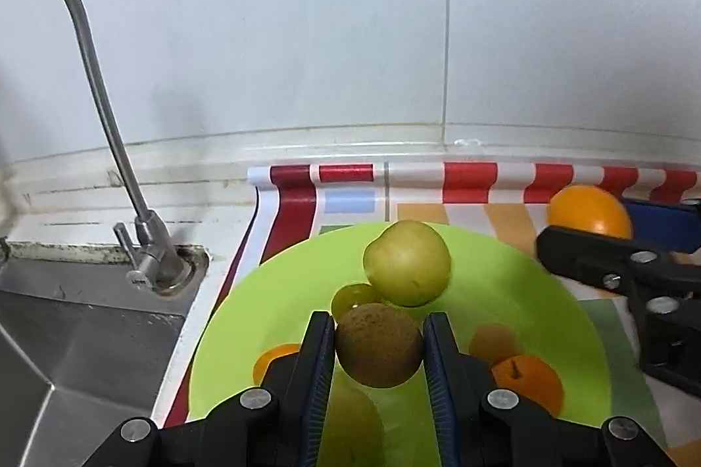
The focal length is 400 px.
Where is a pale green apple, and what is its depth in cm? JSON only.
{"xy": [408, 263], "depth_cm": 21.9}
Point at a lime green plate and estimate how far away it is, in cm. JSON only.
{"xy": [567, 320], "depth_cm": 21.1}
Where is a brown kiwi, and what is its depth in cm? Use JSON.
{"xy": [377, 345], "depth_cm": 10.9}
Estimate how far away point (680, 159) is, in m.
0.31
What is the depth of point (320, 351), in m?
0.10
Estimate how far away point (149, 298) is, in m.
0.28
